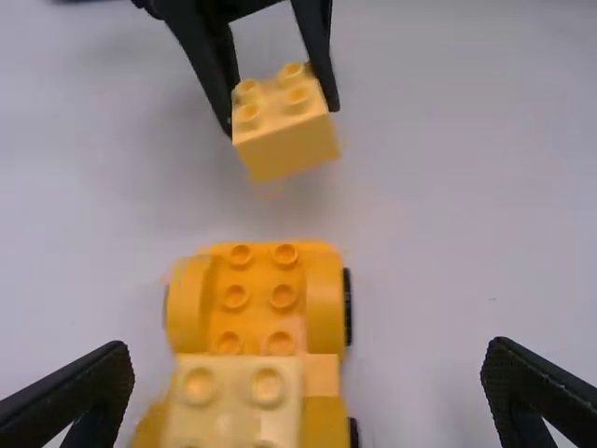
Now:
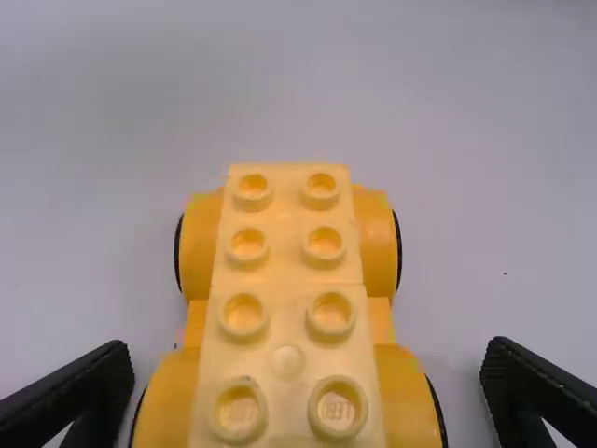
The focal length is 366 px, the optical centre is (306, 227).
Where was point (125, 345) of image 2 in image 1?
on the gripper
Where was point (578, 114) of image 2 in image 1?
[561, 133]
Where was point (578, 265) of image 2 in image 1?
[547, 289]
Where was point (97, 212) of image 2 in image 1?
[127, 257]
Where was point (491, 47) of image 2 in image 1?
[480, 66]
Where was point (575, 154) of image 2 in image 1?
[553, 177]
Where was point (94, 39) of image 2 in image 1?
[114, 88]
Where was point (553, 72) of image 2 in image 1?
[540, 89]
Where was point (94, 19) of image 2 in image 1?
[113, 66]
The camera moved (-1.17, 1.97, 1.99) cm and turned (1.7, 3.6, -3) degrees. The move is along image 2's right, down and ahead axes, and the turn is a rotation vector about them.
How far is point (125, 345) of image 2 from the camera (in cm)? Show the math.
In image 1: it moves with the camera, so can't triangulate
Depth ≈ 9.2 cm
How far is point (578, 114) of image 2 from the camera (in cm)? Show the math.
In image 1: (561, 133)
Lens distortion: small
Without the rotation = (561, 133) rotated by (-1.7, -3.6, 3) degrees = (531, 160)
Parallax in x = 531 - 578 = -47 px
Pixels from centre = 531 - 306 = 225 px
Depth = (focal length · move right - pixels from centre · move ahead) / parallax = (366 · (-1.17) - 225 · 1.99) / (-47) = (-428.22 - 447.75) / (-47) = -875.97 / (-47) = 18.6 cm
